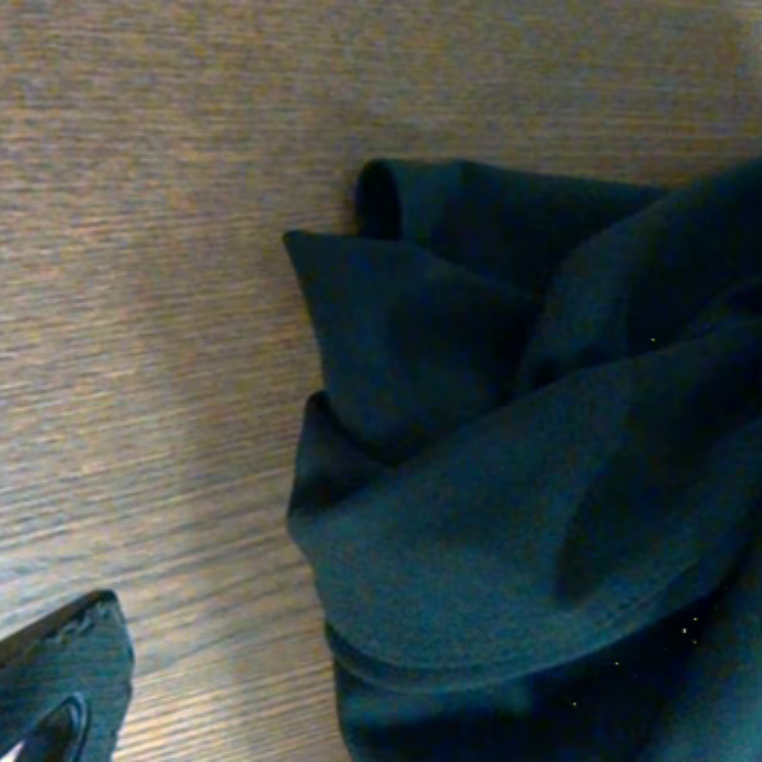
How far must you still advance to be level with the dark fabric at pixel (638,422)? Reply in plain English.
In the gripper's forward direction, the gap from the tips to the dark fabric at pixel (638,422) measures 5.5 centimeters.

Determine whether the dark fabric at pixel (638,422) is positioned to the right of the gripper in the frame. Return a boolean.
True

